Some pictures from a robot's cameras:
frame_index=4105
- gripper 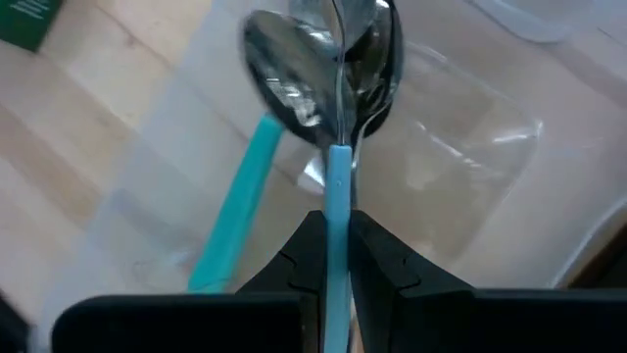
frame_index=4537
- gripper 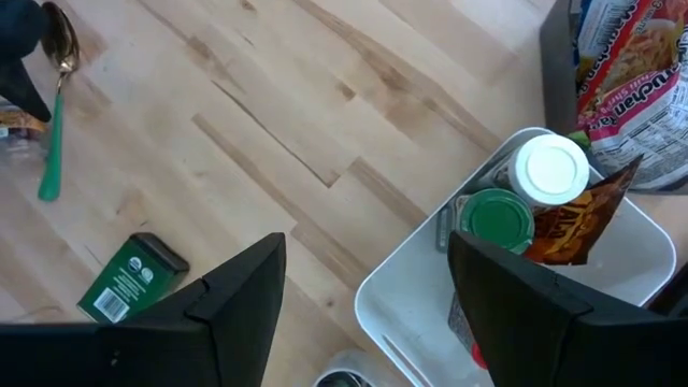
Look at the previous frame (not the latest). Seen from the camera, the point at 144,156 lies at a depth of 190 mm.
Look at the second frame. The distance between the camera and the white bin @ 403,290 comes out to 317 mm.
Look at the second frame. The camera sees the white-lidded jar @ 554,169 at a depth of 214 mm.
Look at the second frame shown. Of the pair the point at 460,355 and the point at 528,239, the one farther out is the point at 460,355.
